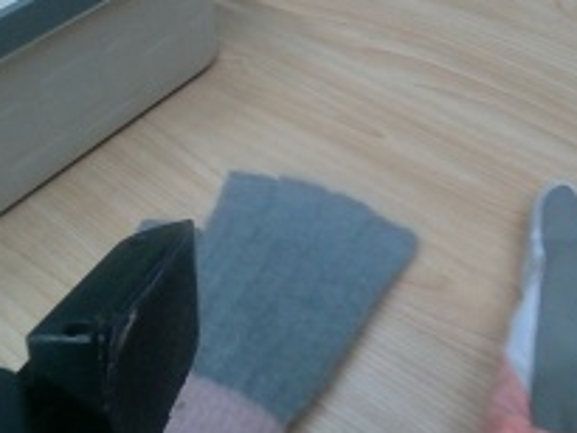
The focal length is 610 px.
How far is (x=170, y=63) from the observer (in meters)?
0.326

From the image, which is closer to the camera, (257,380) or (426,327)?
(257,380)

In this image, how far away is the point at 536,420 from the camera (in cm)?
18.0

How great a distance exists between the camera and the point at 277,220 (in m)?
0.269

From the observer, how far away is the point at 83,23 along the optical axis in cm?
26.9

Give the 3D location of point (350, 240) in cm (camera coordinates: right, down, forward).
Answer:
(2.7, 1.0, 25.8)

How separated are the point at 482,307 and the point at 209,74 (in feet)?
0.667

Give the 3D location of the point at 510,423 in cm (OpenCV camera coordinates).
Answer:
(6.9, 6.4, 18.2)

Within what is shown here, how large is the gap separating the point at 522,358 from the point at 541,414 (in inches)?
0.96

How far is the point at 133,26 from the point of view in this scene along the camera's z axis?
0.293 meters

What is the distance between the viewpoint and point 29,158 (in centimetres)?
28.6

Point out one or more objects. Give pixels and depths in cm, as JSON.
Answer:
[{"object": "grey knit glove", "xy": [280, 279], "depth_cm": 24.8}]

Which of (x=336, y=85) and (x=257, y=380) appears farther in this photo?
(x=336, y=85)

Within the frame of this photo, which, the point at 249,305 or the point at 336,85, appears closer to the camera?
the point at 249,305

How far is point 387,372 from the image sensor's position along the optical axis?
228 millimetres

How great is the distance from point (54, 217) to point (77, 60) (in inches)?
2.84

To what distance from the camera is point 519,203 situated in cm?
27.8

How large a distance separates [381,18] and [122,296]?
0.343 metres
